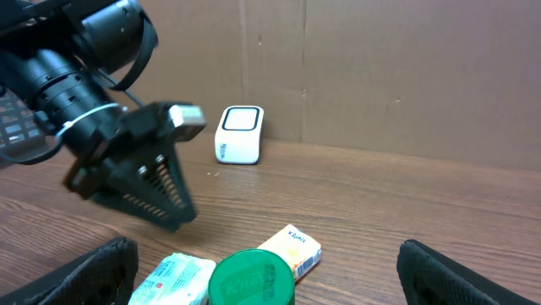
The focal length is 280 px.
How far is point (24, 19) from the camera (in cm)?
20.5
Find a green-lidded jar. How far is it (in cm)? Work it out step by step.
Position in the image: (252, 280)
Opposite edges: (211, 277), (292, 277)
Size in pixels = 292 - 211 = 81 px
True size ≈ 6.2 cm
Depth = focal length × true size / size in pixels = 280 × 6.2 / 81 = 21.4 cm
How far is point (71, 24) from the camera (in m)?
0.22
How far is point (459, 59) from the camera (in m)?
0.48
